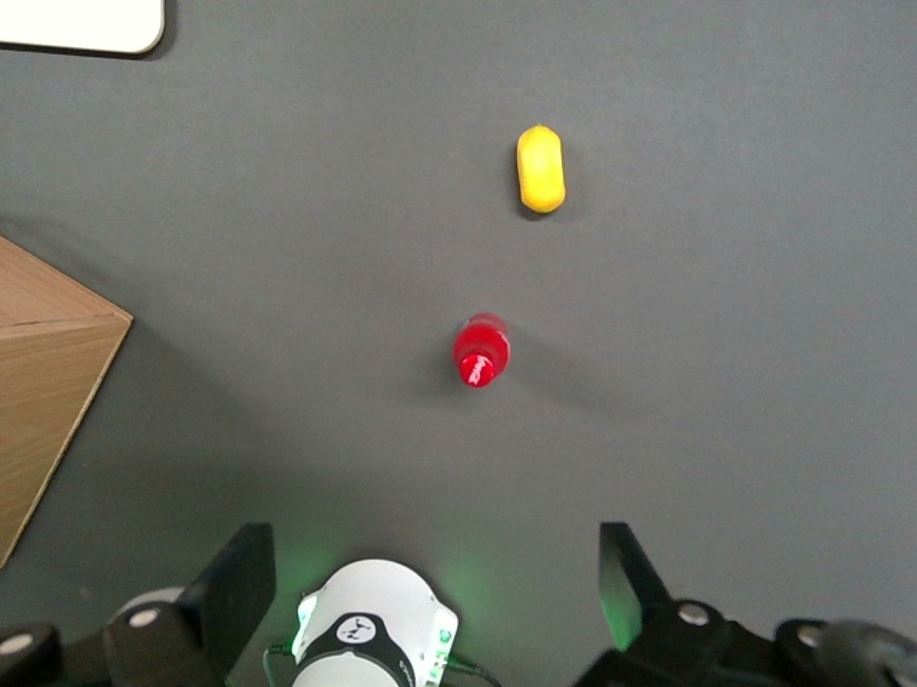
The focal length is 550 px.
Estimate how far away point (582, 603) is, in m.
0.650
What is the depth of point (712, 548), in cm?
63.2
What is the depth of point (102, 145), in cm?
59.0
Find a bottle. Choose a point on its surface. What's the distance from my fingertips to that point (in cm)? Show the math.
Where the fingertips would meet: pixel (431, 533), depth ≈ 15.5 cm
Bottle: pixel (482, 342), depth ≈ 45.9 cm
Ahead = object depth - fingertip depth = 45.9 - 15.5 = 30.4 cm
Right of the fingertips ≈ 2.3 cm
Down from the fingertips ≈ -5.4 cm
Total distance = √(ahead² + right² + down²) = √(30.4² + 2.3² + (-5.4)²) = 31.0 cm
